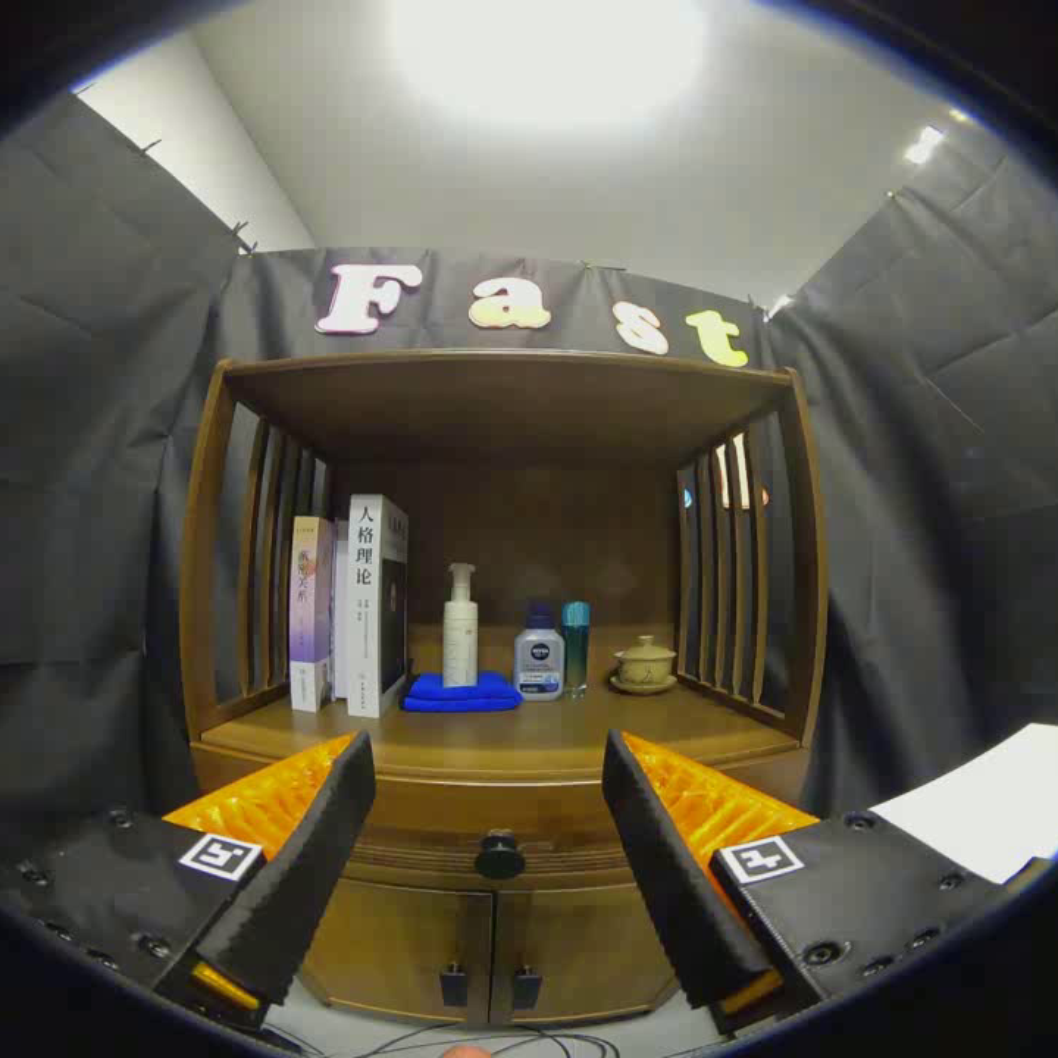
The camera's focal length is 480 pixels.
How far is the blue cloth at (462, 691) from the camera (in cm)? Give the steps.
True span ≈ 12.3 cm
Edges: (405, 694), (514, 689)
Span in pixels = √((514 − 405)² + (694 − 689)²) = 109 px
Depth = focal length × true span ÷ span in pixels = 480 × 12.3 ÷ 109 = 54.2 cm
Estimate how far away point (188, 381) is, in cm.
92.8
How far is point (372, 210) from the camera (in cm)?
174.3
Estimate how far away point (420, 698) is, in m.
0.51
